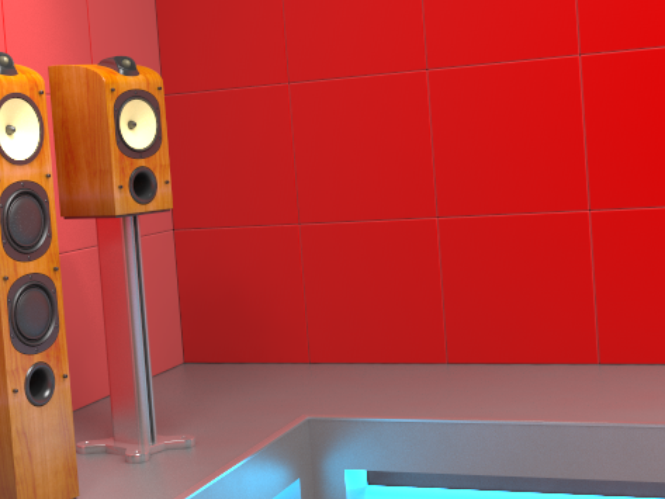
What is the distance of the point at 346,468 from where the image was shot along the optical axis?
360cm

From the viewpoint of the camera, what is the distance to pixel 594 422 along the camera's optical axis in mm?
3359

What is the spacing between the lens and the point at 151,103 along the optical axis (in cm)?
325

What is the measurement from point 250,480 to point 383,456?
1.60ft

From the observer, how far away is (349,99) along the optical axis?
432 centimetres

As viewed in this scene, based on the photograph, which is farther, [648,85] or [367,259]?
[367,259]

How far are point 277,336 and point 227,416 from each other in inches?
32.9

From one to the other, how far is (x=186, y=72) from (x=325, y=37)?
55cm

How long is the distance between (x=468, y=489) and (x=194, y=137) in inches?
64.9

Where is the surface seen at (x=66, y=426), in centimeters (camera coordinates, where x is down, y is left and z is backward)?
(41, 61, -286)

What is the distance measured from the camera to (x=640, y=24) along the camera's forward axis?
3.98m

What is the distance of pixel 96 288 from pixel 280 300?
28.8 inches

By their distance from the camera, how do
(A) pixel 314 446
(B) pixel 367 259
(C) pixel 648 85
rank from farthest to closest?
(B) pixel 367 259 > (C) pixel 648 85 > (A) pixel 314 446

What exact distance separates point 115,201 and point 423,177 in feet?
4.60

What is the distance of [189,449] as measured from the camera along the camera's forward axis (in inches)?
131

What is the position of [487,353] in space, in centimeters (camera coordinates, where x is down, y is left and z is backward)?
(35, -51, -426)

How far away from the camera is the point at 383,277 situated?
14.3 ft

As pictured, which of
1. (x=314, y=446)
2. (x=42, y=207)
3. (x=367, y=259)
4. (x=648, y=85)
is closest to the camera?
(x=42, y=207)

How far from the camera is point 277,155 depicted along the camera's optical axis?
14.5 ft

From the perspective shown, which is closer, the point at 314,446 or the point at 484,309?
the point at 314,446

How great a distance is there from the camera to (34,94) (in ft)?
9.10

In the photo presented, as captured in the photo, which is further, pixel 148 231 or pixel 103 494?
pixel 148 231

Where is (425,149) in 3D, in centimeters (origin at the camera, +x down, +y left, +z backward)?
(-34, -31, -425)
